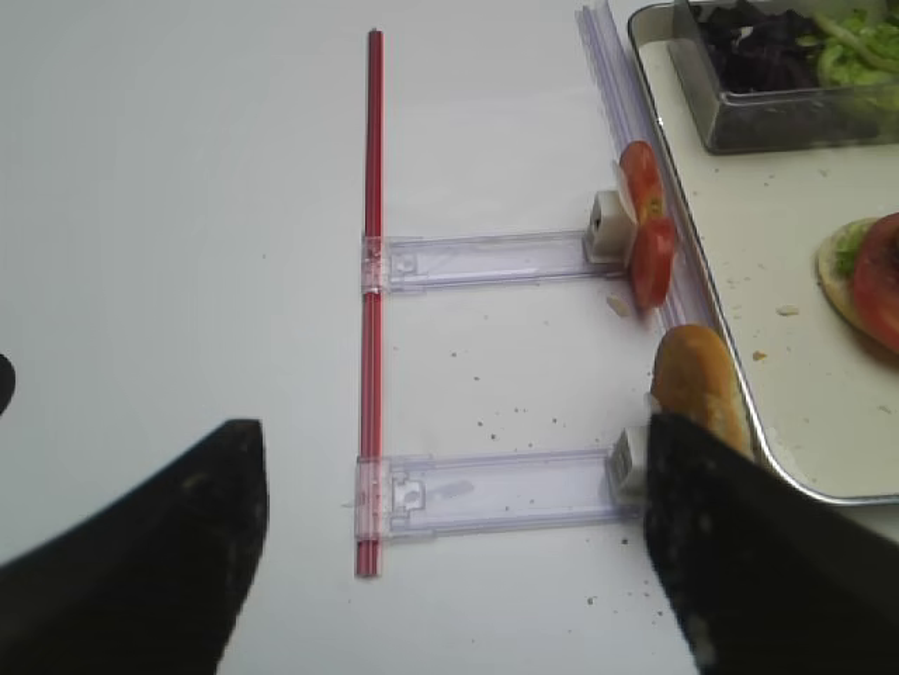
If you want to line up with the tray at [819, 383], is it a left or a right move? Hmm, right.
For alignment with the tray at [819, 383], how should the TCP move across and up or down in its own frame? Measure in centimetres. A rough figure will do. Aligning the claw with the tray at [819, 383] in the gripper frame takes 19 cm to the right and 10 cm down.
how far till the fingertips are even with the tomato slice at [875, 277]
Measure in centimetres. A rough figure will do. It's 23 cm.
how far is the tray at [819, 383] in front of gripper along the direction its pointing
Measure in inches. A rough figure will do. Approximately 8 in.
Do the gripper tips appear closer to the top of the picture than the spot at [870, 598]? Yes.
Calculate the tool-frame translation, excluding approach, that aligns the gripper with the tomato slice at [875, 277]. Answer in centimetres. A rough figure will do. Go 22 cm to the right and 5 cm down.
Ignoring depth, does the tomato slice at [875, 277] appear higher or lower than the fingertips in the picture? The tomato slice at [875, 277] is higher in the picture.
